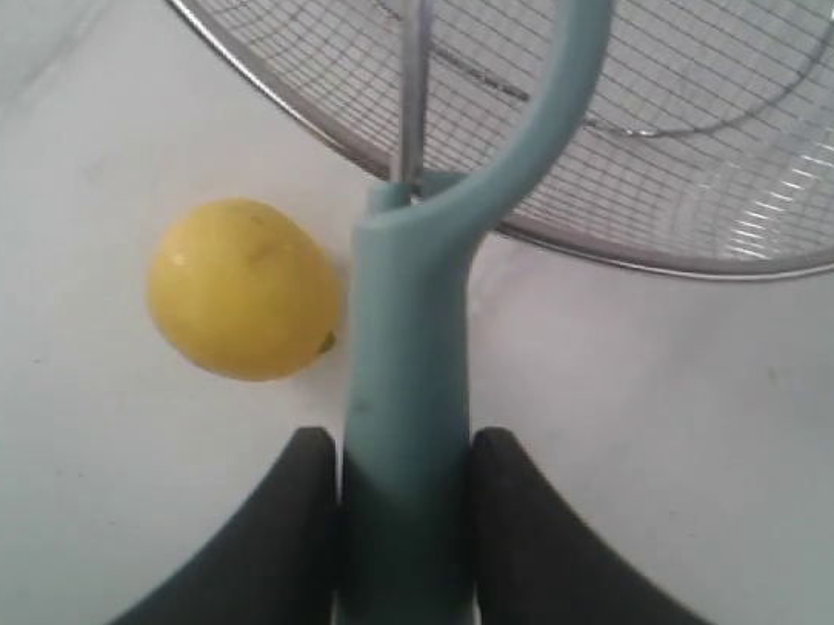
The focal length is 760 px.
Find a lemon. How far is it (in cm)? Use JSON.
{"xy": [239, 280], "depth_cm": 23.5}
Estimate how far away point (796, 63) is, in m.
0.263
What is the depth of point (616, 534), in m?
0.287
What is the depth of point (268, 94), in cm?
21.3
